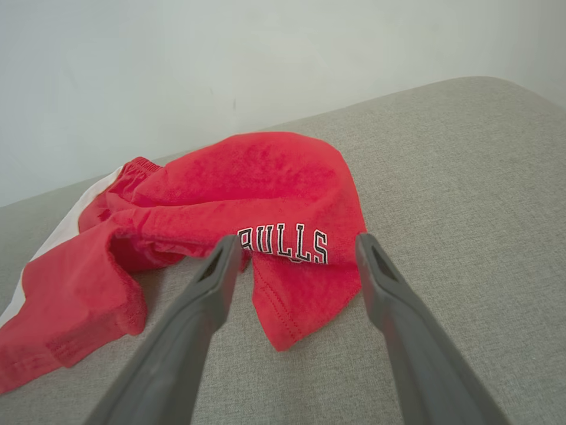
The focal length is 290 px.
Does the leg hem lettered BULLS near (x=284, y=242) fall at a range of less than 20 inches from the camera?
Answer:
Yep
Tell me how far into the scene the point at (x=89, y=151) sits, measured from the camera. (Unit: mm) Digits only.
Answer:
624
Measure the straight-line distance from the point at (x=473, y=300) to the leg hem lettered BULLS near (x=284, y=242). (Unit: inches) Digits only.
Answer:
4.9
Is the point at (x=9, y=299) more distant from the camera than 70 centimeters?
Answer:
Nope
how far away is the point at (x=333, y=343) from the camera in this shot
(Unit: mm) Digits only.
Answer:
178
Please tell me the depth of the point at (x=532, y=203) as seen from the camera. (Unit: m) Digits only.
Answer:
0.205
